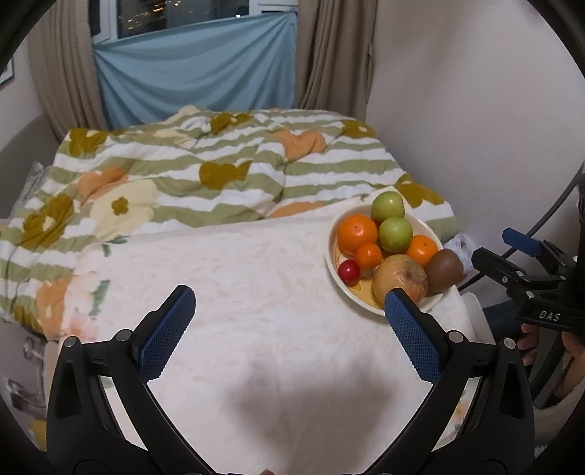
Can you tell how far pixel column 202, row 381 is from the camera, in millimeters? 198 millimeters
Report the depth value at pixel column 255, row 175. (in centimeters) 63.7 centimeters
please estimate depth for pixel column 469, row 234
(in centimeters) 66.0 centimeters
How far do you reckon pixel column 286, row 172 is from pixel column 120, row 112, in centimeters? 128.5 centimeters
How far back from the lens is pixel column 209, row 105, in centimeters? 124.5 centimeters
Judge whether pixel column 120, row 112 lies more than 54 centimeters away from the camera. Yes
